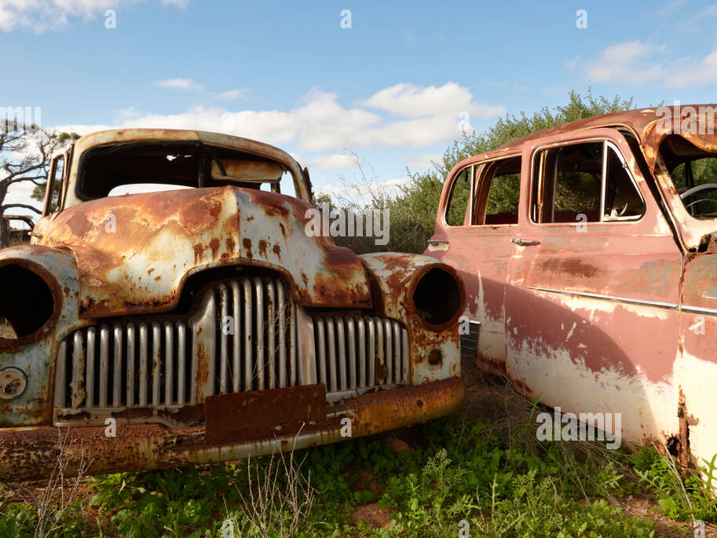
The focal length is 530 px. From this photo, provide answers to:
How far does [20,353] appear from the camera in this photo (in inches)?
76.9

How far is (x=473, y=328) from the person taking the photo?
387cm

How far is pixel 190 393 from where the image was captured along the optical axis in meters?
2.13

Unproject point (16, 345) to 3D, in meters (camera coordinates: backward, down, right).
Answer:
(-1.95, 0.28, -1.27)

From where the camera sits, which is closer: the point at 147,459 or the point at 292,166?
the point at 147,459

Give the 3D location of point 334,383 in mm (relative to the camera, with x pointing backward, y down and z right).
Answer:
(-2391, 511, -107)

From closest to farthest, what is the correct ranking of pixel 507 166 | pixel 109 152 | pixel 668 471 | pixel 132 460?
pixel 132 460
pixel 668 471
pixel 109 152
pixel 507 166

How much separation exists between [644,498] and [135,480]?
2.40 metres

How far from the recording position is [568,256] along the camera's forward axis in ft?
10.5

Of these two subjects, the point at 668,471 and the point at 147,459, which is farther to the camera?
the point at 668,471

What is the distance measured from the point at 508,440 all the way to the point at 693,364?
1.03 m

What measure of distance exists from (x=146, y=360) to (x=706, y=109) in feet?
9.97

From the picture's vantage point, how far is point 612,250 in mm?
2966

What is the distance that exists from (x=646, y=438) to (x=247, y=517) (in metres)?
1.89

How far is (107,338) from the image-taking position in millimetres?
2054

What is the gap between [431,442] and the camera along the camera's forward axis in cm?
298

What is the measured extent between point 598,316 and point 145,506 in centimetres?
238

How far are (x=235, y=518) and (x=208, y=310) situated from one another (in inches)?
34.9

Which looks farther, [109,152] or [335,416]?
[109,152]

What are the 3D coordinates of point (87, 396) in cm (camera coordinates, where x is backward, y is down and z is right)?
(-203, 49, -104)

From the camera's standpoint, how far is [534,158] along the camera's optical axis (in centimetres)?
352

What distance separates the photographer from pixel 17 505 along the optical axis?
2.33m

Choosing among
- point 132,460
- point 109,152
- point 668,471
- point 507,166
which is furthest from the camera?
point 507,166
